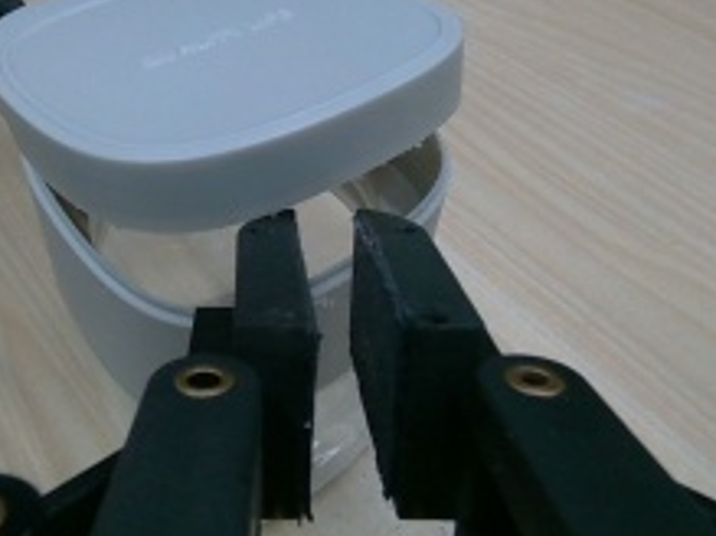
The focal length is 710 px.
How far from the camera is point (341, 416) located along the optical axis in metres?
0.207

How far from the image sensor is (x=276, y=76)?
0.389ft

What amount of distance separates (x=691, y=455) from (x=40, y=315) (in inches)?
7.97

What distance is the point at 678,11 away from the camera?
38.1cm

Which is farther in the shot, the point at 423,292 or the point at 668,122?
the point at 668,122

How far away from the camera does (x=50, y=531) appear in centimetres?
6.1

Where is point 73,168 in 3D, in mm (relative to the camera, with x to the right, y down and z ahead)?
(-41, -14, 98)

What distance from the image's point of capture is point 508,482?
0.222 feet

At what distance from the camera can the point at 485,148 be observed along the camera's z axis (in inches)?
11.71

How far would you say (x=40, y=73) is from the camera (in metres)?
0.120

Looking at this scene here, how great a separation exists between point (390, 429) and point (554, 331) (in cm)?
17.3

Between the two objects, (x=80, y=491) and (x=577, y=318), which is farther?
(x=577, y=318)

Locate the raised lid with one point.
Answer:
[227, 80]

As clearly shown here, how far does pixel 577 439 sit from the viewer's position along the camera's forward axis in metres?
0.067

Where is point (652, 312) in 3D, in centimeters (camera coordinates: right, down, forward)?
(9.7, 1.4, 25.5)

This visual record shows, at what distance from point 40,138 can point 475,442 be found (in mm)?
74

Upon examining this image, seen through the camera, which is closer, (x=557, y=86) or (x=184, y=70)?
(x=184, y=70)

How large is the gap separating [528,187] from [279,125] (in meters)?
0.201
